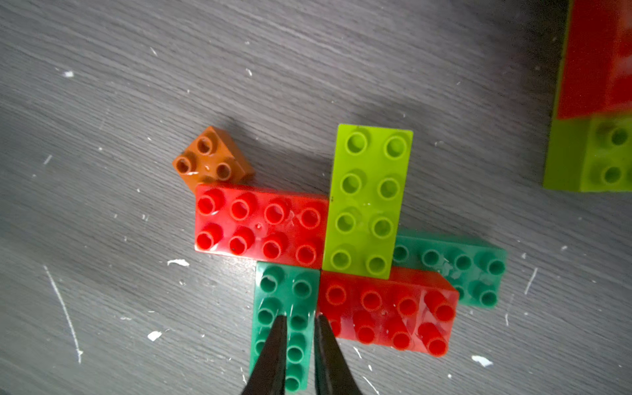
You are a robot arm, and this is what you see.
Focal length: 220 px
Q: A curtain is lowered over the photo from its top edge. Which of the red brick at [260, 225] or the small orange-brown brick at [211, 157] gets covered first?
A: the small orange-brown brick
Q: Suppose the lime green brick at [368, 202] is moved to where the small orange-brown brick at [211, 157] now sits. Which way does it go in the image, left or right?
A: left
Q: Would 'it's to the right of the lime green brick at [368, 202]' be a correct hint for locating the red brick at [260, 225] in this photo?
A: no
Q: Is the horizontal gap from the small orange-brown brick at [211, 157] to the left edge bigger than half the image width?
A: no
